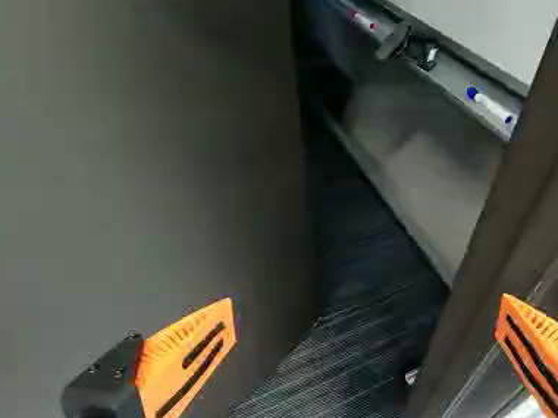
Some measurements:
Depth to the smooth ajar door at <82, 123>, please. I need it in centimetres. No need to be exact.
39 centimetres.
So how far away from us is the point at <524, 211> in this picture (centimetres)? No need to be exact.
23 centimetres.
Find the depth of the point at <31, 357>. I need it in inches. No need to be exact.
19 inches.
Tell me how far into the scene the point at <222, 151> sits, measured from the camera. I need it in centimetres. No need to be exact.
52 centimetres.
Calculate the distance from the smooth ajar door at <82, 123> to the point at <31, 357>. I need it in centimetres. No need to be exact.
29 centimetres.
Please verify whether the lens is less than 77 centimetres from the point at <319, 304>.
No.
